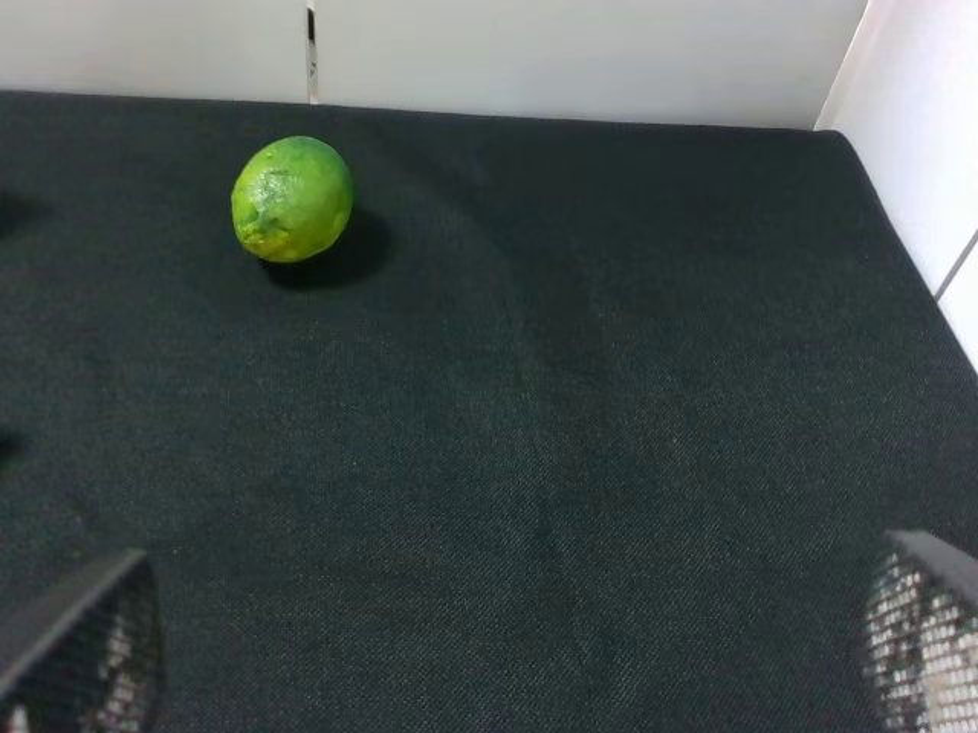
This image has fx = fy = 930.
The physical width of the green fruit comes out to 7 cm.
